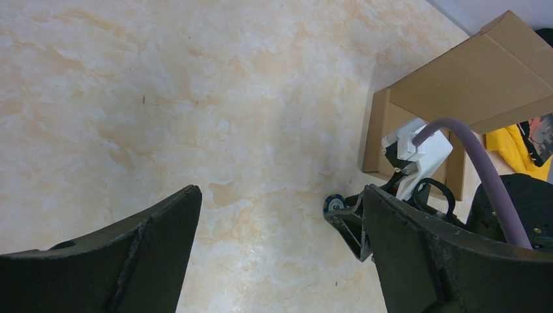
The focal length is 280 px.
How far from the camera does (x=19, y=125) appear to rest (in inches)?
9.84

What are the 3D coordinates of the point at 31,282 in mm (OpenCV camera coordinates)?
(-45, 23, 50)

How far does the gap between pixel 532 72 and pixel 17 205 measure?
0.592 m

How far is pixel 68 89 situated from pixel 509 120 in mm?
613

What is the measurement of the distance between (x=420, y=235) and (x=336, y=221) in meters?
0.279

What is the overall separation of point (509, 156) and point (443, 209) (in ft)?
0.693

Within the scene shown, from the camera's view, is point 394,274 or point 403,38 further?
point 403,38

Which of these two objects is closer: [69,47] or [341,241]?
[69,47]

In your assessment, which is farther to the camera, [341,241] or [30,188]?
[341,241]

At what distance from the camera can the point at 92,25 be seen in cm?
28.3

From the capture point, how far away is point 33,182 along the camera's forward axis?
9.87 inches

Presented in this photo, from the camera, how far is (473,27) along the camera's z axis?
60.5 cm

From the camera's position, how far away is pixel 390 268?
11.2 centimetres

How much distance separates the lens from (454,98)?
1.430 ft

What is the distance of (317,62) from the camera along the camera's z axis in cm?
40.8

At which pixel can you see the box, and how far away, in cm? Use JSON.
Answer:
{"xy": [456, 85], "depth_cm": 40.5}

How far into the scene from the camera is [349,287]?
1.297ft

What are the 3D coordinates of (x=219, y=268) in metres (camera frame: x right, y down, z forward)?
(-0.070, 0.127, 0.318)
